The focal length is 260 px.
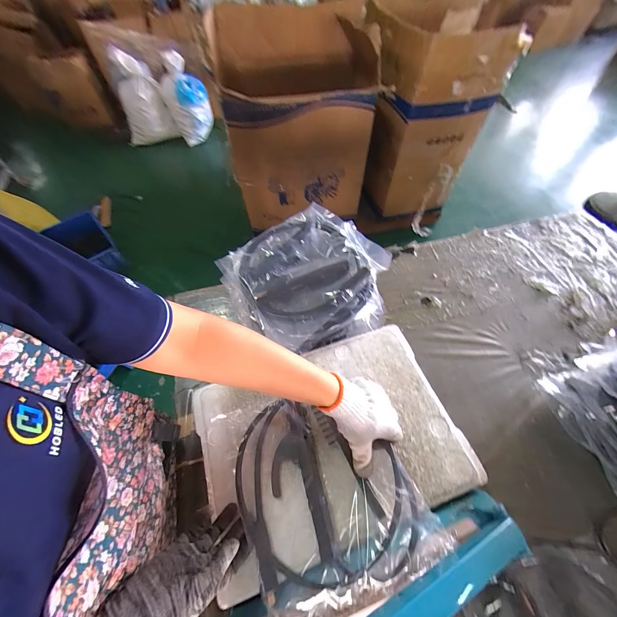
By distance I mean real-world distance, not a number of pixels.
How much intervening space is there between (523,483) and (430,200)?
1392mm

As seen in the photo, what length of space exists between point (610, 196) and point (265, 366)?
247.3 centimetres

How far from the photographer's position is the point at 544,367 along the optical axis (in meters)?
0.537

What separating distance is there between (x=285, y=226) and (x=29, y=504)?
20.33 inches

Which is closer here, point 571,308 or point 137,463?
point 137,463

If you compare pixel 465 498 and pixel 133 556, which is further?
pixel 465 498

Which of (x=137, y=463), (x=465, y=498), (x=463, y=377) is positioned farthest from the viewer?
(x=463, y=377)

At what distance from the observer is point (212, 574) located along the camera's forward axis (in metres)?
0.277

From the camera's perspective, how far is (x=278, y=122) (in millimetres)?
1107

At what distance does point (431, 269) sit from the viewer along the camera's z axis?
675 millimetres

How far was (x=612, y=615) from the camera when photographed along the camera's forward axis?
0.351 metres

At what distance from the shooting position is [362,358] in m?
0.496

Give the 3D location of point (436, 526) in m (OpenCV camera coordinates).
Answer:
(0.164, 0.279, 0.338)

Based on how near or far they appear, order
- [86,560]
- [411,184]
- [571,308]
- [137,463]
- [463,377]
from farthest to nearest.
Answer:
1. [411,184]
2. [571,308]
3. [463,377]
4. [137,463]
5. [86,560]

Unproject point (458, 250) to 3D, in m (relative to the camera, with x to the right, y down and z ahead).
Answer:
(0.400, -0.154, 0.704)

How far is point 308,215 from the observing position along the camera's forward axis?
593 millimetres

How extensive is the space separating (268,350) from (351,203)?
53.18 inches

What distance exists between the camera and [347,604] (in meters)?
0.311

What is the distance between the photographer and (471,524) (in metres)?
0.352

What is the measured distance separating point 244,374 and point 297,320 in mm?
183

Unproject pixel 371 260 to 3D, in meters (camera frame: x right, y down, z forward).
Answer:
(0.122, -0.092, 0.508)

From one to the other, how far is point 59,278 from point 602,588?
739 mm

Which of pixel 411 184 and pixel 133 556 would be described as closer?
pixel 133 556
